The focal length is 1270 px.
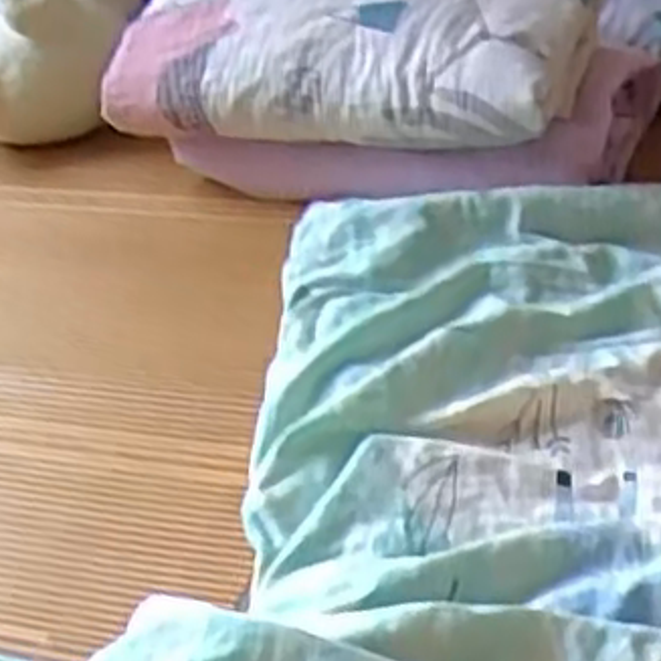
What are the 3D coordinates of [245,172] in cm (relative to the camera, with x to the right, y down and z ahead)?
(-8.6, -16.0, 128.7)

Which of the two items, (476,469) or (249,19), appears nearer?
(476,469)

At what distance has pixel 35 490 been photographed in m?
0.997

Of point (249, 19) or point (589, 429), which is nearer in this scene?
point (589, 429)

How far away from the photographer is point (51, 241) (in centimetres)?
128.8

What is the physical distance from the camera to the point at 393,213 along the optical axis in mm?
1118

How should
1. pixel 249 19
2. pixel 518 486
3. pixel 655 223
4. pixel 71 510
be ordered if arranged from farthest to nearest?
pixel 249 19 > pixel 655 223 > pixel 71 510 > pixel 518 486

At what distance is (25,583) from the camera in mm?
917

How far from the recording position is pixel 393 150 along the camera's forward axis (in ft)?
3.893

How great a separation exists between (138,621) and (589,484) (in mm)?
328

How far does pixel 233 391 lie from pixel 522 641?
0.401 m

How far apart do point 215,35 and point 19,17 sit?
253 mm

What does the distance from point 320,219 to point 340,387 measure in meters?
0.248

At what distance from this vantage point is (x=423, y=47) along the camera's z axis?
1.124 metres

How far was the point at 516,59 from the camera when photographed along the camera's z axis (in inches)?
42.93

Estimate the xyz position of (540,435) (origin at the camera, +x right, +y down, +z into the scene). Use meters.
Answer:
(0.153, 0.076, 0.926)

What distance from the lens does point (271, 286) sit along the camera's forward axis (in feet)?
3.804

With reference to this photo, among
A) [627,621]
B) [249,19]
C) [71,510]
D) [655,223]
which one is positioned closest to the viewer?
[627,621]

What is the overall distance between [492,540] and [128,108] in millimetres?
627

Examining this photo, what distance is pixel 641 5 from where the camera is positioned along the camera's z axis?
1.274m

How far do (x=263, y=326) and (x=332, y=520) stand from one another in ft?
0.996

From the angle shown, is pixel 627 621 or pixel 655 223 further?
pixel 655 223

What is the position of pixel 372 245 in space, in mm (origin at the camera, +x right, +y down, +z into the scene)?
(37, -74, 1108)
